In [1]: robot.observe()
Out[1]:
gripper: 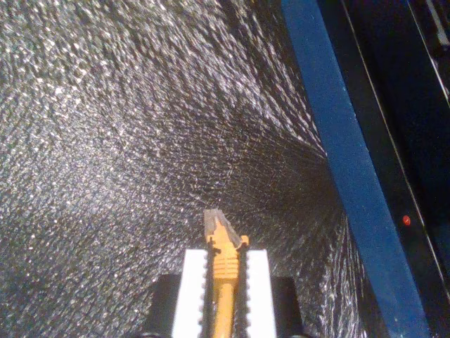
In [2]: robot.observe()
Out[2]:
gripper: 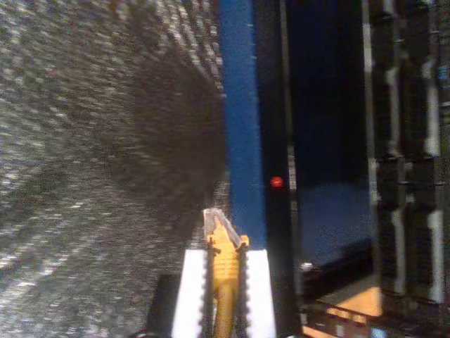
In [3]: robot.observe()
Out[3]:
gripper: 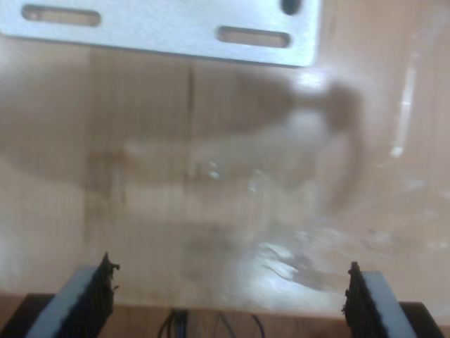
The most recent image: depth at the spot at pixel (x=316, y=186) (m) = 0.179
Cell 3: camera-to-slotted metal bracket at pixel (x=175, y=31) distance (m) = 0.163
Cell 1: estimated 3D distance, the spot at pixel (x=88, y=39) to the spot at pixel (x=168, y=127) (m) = 0.107
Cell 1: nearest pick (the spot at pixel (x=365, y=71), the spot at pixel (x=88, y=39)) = spot at pixel (x=88, y=39)
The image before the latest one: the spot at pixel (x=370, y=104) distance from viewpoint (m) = 0.351
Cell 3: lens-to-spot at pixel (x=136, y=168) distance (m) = 0.175
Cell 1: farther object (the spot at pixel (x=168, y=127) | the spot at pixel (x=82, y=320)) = spot at pixel (x=168, y=127)
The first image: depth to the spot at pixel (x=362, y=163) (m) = 0.493
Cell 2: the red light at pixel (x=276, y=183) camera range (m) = 0.444
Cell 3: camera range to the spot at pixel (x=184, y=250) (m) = 0.183
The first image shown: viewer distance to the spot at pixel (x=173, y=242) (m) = 0.374
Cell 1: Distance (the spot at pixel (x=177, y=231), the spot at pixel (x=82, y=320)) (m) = 0.102
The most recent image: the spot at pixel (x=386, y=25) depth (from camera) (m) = 0.167
